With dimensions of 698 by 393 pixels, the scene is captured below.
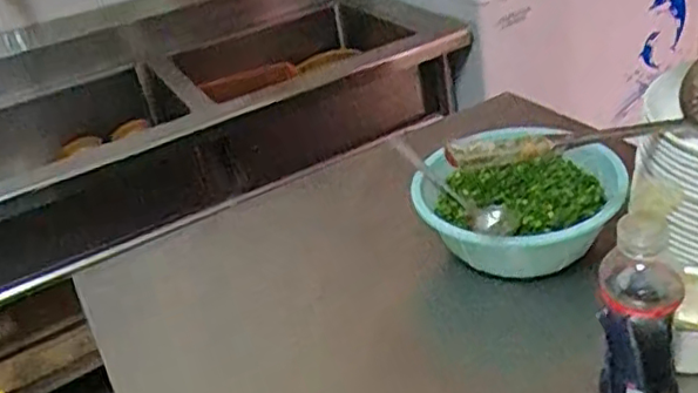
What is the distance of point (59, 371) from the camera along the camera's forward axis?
1716 mm

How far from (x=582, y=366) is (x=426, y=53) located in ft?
3.121

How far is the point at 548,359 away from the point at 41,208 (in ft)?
3.256

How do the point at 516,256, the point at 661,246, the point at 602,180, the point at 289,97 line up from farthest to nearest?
the point at 289,97 → the point at 602,180 → the point at 516,256 → the point at 661,246

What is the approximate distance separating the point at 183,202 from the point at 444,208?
0.806 meters

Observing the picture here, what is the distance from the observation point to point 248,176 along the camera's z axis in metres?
1.649

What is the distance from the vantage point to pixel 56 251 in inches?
59.05

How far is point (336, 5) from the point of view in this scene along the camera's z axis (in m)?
2.013

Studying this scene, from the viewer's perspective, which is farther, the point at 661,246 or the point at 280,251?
the point at 280,251

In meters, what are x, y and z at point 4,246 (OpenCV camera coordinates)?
(-0.646, 0.093, 1.385)

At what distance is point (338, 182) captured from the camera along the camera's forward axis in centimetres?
115.5

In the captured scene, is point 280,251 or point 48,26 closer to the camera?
point 280,251

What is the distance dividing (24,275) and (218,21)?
0.918 meters

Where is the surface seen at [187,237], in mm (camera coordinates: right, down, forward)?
(-241, 60, 1082)

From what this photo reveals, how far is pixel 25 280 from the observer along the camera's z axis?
4.632 feet

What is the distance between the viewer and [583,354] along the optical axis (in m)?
0.848

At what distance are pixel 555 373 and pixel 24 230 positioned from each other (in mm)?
1020

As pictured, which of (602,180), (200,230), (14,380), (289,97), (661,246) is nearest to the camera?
(661,246)

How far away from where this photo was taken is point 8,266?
4.631 feet

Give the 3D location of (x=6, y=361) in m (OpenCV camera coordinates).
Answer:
(-0.757, 0.364, 1.649)

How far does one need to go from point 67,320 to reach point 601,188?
1221 millimetres

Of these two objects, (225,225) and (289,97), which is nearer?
(225,225)

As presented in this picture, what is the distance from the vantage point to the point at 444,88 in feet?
5.706
